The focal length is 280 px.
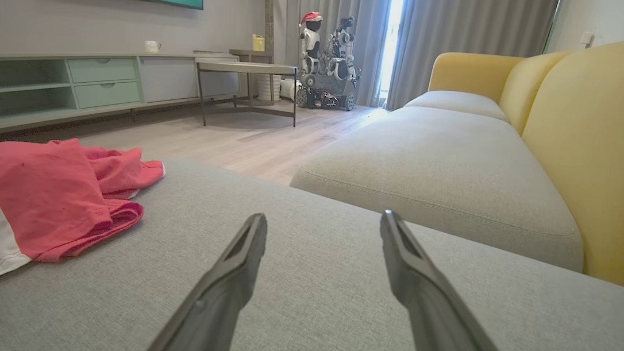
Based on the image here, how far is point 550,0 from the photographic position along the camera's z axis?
267.9 centimetres

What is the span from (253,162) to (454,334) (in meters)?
1.57

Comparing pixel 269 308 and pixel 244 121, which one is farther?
pixel 244 121

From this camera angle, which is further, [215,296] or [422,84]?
[422,84]

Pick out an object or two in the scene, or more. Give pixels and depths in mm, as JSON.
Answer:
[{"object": "garment", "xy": [49, 193], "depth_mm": 276}]

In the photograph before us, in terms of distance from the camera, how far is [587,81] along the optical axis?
0.70m

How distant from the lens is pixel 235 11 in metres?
3.16

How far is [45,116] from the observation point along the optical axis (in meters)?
1.64

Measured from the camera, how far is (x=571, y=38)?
196.9cm

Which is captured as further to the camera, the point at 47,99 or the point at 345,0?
the point at 345,0

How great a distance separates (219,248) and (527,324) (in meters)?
0.27

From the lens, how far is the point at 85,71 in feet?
5.80

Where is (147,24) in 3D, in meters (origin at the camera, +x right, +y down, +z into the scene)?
(-1.326, -1.212, 2.371)

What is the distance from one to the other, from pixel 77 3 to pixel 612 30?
312.3 cm

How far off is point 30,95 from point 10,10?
0.49m

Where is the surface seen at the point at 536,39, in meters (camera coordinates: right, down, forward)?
(2.249, -1.361, 2.805)

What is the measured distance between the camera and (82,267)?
0.24 meters

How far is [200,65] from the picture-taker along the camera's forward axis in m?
2.12
